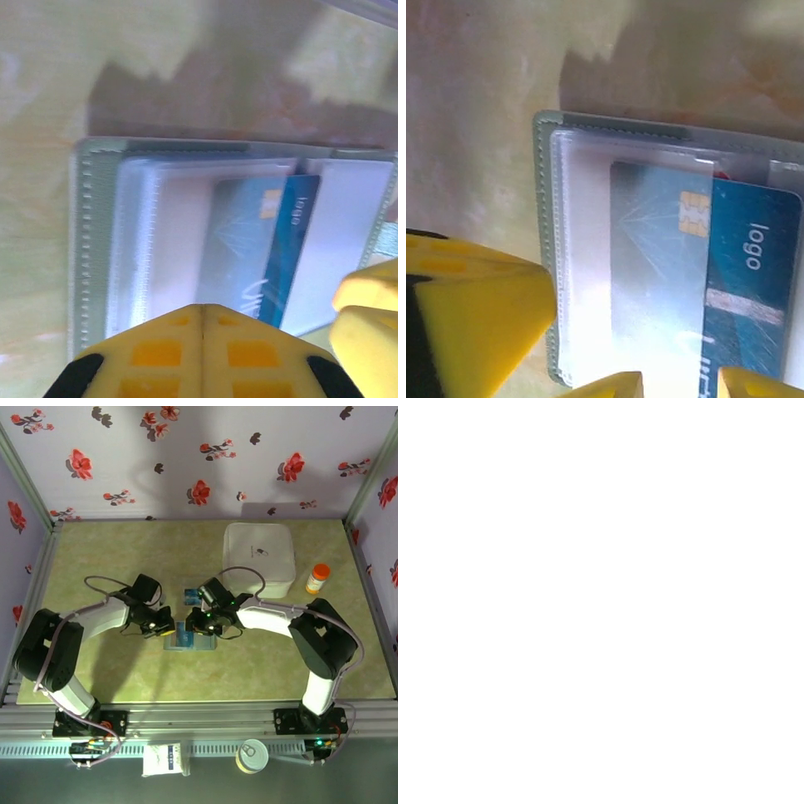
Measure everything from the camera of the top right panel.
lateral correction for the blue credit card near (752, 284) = right
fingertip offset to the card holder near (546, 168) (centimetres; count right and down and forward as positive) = -4, -2, 7
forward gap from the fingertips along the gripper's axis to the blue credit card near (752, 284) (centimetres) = 2
